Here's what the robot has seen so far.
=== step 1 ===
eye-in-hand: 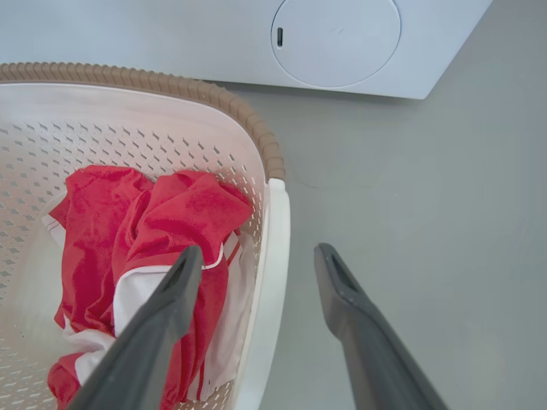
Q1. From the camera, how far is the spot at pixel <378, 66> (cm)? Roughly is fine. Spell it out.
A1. Twenty-three centimetres.

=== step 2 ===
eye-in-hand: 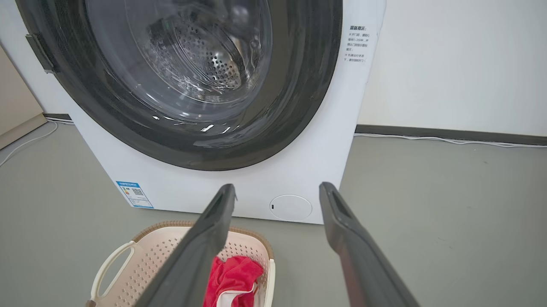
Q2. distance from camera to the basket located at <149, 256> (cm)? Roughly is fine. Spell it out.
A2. Forty-five centimetres.

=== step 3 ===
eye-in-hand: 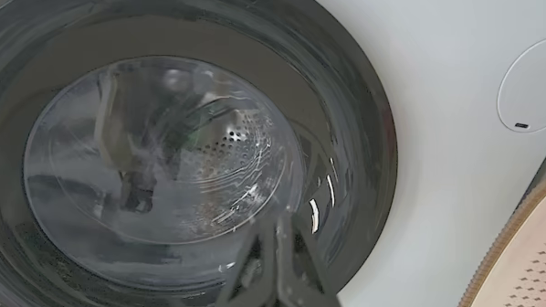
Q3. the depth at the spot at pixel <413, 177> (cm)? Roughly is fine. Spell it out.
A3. Forty-nine centimetres.

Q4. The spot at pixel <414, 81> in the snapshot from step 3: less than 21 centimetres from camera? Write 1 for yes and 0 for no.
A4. 0

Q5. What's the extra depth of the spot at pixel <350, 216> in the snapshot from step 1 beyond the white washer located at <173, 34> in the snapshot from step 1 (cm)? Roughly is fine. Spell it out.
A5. Five centimetres.

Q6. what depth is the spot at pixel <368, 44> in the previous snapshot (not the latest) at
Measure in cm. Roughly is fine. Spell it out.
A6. Twenty-seven centimetres.

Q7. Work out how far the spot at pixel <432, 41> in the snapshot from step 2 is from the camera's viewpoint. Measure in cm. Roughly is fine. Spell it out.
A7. Sixty centimetres.

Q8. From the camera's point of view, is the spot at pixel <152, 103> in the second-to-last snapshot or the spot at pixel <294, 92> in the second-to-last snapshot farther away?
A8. The spot at pixel <152, 103> in the second-to-last snapshot.

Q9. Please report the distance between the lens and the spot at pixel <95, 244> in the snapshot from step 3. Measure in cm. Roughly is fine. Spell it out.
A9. Fifty-four centimetres.

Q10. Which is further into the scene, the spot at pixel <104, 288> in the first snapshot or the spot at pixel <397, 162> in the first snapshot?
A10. The spot at pixel <397, 162> in the first snapshot.

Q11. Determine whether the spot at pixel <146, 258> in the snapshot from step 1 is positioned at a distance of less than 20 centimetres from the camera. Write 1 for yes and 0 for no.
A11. 1

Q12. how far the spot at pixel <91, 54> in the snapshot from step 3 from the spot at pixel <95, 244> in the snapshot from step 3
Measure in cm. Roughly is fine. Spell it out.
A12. Twenty-five centimetres.

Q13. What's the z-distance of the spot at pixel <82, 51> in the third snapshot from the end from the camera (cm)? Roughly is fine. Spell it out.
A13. Twenty-seven centimetres.

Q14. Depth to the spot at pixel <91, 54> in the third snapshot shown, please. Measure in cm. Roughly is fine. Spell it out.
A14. Thirty-nine centimetres.

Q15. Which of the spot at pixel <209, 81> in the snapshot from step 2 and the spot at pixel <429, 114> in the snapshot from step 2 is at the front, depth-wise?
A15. The spot at pixel <209, 81> in the snapshot from step 2.

